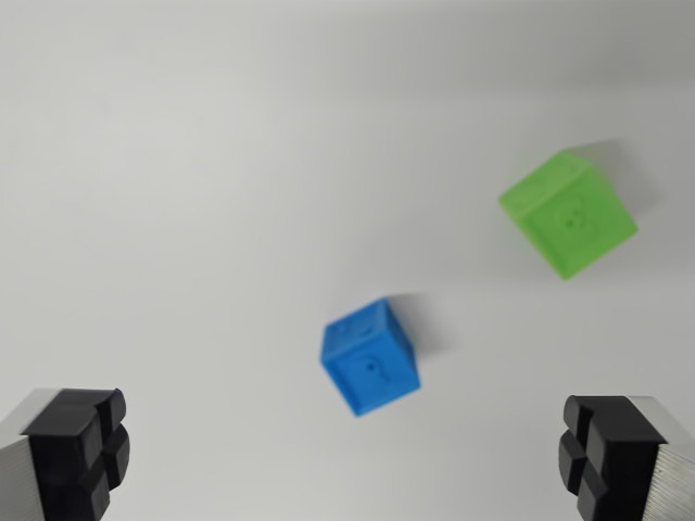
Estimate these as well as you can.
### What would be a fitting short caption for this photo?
Two toy blocks before a gripper

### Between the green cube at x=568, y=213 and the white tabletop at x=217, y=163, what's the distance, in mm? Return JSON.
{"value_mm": 236}

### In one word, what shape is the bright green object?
Cube

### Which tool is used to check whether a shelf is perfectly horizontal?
A spirit level

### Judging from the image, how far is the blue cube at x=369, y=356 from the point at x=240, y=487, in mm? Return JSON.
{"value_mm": 201}

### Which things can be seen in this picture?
A blue cube, a green cube and two black gripper fingers are seen over a pale surface.

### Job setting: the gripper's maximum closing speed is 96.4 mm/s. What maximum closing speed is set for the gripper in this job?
96.4 mm/s

